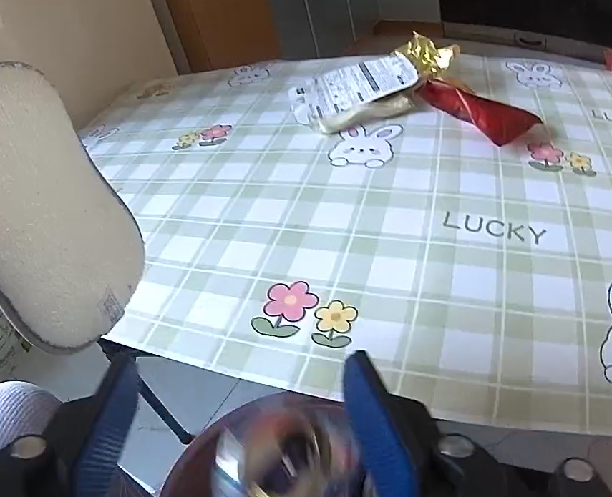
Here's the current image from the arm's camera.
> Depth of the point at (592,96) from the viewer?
49.4 centimeters
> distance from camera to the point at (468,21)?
185.9 centimeters
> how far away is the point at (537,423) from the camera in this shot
23.2 centimeters
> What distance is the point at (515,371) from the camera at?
26.2 centimeters
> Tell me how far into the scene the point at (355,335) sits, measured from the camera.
30.7 centimeters
